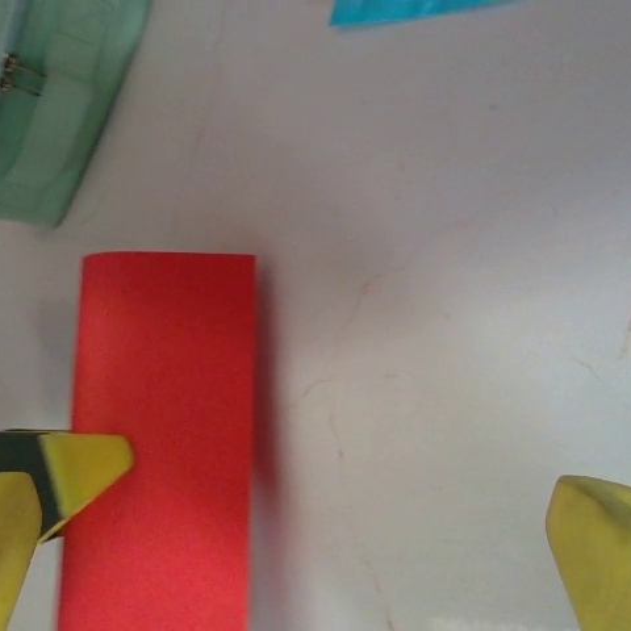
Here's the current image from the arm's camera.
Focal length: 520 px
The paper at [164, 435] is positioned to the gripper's left.
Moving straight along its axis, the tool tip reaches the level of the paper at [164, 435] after 12.3 cm.
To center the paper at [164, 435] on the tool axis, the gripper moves 6.0 cm left and 8.8 cm down.
